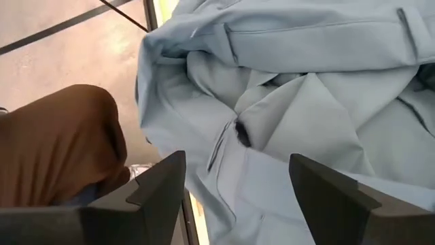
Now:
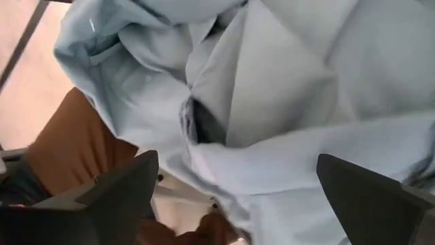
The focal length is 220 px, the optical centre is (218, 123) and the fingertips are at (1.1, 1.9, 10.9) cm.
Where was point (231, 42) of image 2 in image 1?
[285, 94]
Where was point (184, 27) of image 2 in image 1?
[245, 70]
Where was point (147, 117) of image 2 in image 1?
[178, 122]
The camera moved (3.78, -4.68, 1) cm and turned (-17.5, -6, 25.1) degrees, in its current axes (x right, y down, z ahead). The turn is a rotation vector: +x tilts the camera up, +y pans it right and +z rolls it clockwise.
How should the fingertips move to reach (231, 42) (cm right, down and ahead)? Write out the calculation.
In image 1: (285, 94)
Lens distortion: small
With the camera's turn undone = (285, 94) rotated by (17.5, 6, -25.1) degrees = (282, -17)
Parallax in y = -17 - 42 = -59 px
Pixels from centre = -17 - 123 = -140 px
Depth = (focal length * move down - pixels from centre * move ahead) / parallax = (220 * (-4.68) - (-140) * 1) / (-59) = (-1029.6 - (-140)) / (-59) = -889.6 / (-59) = 15.1 cm
Right of the camera = (x - centre x) * depth / focal length = (231 - 218) * 15.1 / 220 = 0.9 cm
Down from the camera = (y - centre y) * depth / focal length = (42 - 123) * 15.1 / 220 = -5.6 cm
From the fingertips = (right, down, depth) - fingertips = (0.9, -5.6, 15.1) - (1.1, 1.9, 10.9) = (-0.2, -7.5, 4.2) cm
Between the fingers? no
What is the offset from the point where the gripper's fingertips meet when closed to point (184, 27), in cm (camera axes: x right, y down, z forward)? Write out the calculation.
In image 1: (245, 70)
Lens distortion: small
With the camera's turn undone = (245, 70) rotated by (17.5, 6, -25.1) degrees = (228, -22)
Parallax in y = -22 - 27 = -49 px
Pixels from centre = -22 - 123 = -145 px
Depth = (focal length * move down - pixels from centre * move ahead) / parallax = (220 * (-4.68) - (-145) * 1) / (-49) = (-1029.6 - (-145)) / (-49) = -884.6 / (-49) = 18.1 cm
Right of the camera = (x - centre x) * depth / focal length = (184 - 218) * 18.1 / 220 = -2.8 cm
Down from the camera = (y - centre y) * depth / focal length = (27 - 123) * 18.1 / 220 = -7.9 cm
From the fingertips = (right, down, depth) - fingertips = (-2.8, -7.9, 18.1) - (1.1, 1.9, 10.9) = (-3.9, -9.8, 7.2) cm
Between the fingers? no
